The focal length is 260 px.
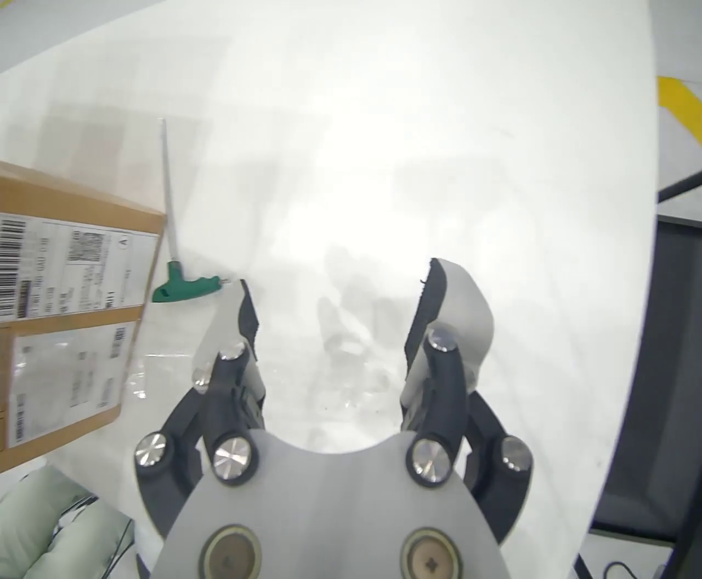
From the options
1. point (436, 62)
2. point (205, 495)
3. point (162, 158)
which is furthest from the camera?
point (162, 158)

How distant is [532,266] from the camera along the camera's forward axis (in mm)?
167

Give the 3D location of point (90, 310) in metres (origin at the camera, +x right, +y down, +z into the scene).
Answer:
(-0.207, 0.025, 0.210)

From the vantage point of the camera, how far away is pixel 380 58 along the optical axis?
19.6cm

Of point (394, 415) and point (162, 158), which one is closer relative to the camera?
point (394, 415)

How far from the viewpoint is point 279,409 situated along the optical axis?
0.220m

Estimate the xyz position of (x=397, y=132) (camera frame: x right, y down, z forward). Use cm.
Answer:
(4.4, -11.1, 19.2)

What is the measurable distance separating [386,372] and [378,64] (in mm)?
238

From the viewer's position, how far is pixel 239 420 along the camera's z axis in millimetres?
67

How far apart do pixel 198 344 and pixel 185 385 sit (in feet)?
0.149

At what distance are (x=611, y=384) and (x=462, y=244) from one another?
0.437 feet

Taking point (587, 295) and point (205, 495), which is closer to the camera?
point (205, 495)

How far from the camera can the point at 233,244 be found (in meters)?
0.232

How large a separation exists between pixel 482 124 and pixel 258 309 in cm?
22.3

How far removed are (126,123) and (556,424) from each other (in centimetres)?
47.8

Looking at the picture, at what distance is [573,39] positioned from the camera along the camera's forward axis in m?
0.158

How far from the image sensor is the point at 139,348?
26.4 cm

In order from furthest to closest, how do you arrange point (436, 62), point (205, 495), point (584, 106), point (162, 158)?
point (162, 158) → point (436, 62) → point (584, 106) → point (205, 495)

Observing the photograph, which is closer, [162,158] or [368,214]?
[368,214]

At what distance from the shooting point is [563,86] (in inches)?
6.32

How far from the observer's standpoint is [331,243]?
0.206 metres

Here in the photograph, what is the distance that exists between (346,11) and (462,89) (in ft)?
0.402

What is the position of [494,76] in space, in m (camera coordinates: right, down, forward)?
(0.111, -0.145, 0.173)
